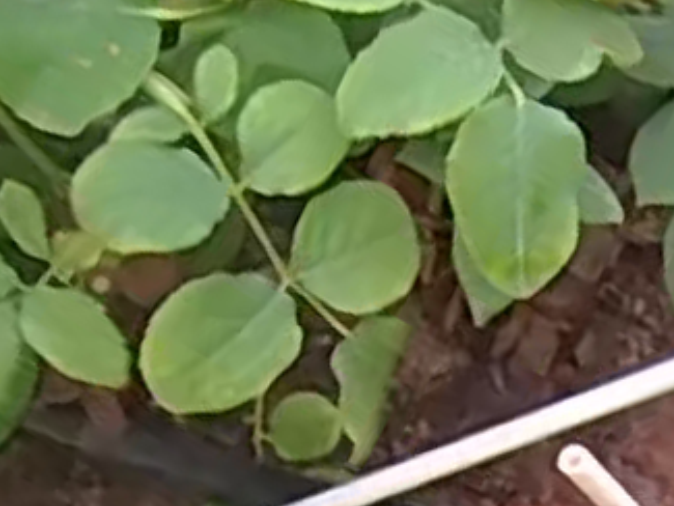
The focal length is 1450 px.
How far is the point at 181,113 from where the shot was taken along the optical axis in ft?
1.033

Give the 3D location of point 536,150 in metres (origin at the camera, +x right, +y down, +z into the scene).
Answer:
(0.041, -0.021, 0.296)

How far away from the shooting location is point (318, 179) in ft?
1.024

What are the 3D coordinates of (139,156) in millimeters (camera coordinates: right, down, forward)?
(-40, -20, 303)

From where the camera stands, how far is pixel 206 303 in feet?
1.038

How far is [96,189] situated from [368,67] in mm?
60

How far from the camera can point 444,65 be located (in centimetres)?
29.9

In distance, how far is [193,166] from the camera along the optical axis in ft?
1.009

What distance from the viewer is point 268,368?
1.049 ft

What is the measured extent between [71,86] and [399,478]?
0.540 ft

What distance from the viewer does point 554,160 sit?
29.6 cm

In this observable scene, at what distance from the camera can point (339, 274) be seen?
12.68 inches

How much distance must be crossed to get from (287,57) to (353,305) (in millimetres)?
58

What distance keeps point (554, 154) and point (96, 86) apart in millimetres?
96

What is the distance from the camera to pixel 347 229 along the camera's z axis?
1.068 feet

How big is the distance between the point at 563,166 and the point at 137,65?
3.59 inches

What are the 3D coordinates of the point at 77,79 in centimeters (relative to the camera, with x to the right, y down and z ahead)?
(-5.3, -3.6, 31.2)

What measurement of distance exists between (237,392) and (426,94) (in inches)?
3.04
